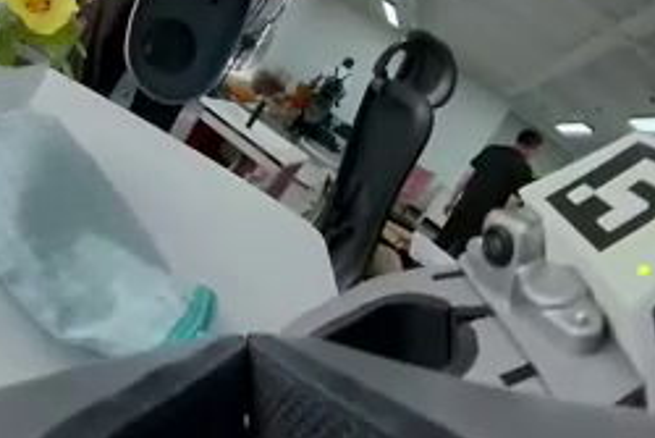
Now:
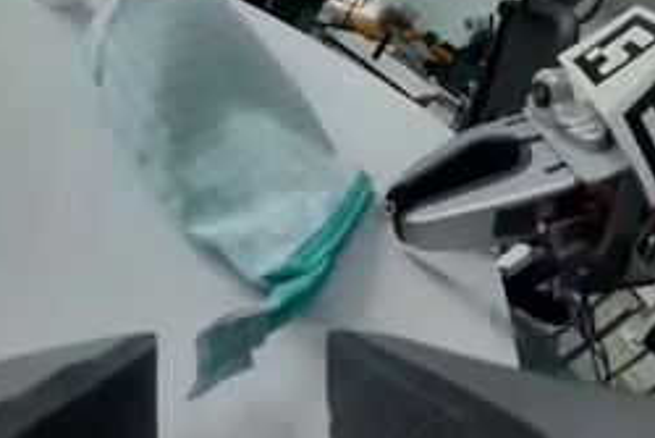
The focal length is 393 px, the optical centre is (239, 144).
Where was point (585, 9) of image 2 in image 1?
[439, 96]
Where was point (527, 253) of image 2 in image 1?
hidden
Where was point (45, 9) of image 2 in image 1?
out of view
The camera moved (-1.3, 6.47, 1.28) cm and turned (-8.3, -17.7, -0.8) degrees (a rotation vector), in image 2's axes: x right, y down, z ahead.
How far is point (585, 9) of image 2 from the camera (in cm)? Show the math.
Same point in image 1: (439, 96)
Lens distortion: too large to triangulate
Estimated depth: about 61.9 cm
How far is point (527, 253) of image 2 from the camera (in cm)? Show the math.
Same point in image 1: hidden, so can't triangulate
Estimated depth: about 77.2 cm
